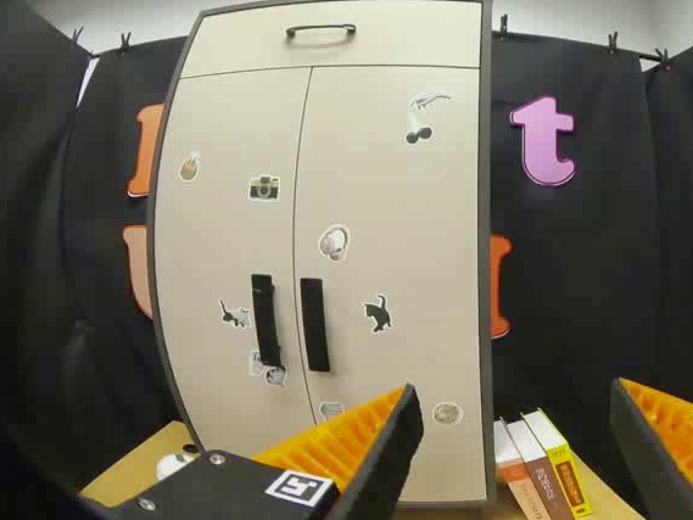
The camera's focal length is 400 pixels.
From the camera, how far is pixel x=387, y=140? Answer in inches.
About 21.1 inches

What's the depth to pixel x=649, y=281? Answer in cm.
About 90.5 centimetres

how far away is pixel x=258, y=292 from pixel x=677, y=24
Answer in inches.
About 70.5 inches

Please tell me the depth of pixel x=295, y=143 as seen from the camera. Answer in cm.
About 56.2 centimetres

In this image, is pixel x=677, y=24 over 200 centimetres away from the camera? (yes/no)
No

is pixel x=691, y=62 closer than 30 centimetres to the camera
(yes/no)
No

